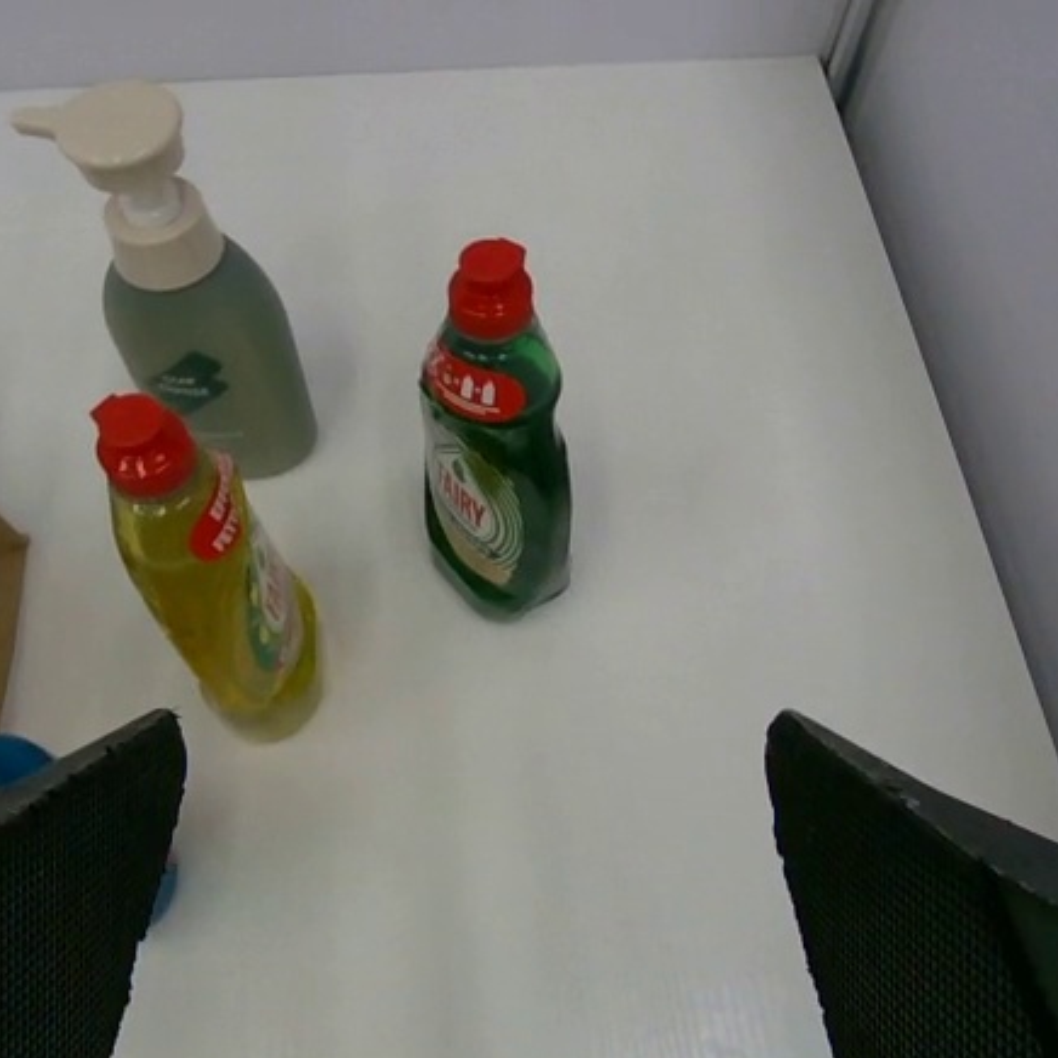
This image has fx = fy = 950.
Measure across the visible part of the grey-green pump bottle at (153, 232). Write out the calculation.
True size: about 20.6 cm
Edges: (83, 92), (274, 474)
Apparent size = sqrt((274 - 83)^2 + (474 - 92)^2) = 427 px
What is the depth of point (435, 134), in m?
0.658
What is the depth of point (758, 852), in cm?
43.9
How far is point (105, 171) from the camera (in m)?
0.352
